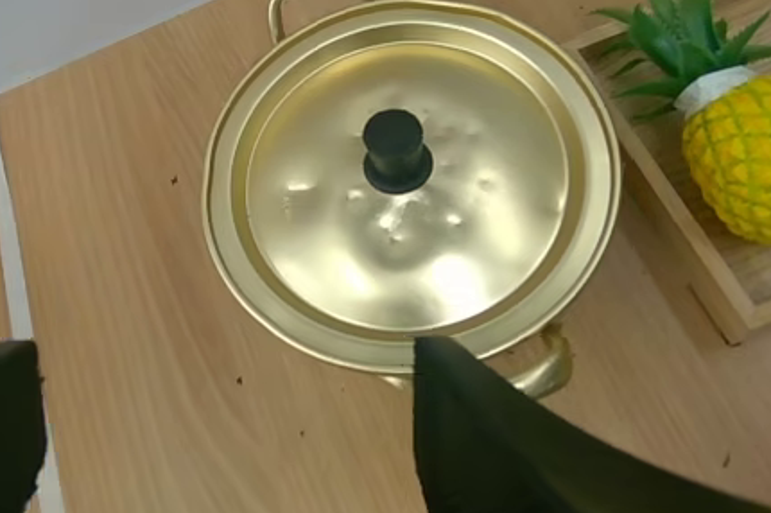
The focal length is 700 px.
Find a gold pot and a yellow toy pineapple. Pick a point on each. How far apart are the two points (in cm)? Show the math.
Gold pot: at (407, 185), depth ≈ 27.8 cm
Yellow toy pineapple: at (755, 131), depth ≈ 27.3 cm
Gap across the image ≈ 13.9 cm
Depth gap = 27.8 − 27.3 = 0.5 cm
Straight-line distance = √(gap across the image² + depth gap²) = √(13.9² + 0.5²) = 13.9 cm
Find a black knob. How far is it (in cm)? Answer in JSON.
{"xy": [397, 149], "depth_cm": 26.2}
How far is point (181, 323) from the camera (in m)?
0.360
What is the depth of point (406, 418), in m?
0.316
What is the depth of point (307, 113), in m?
0.314
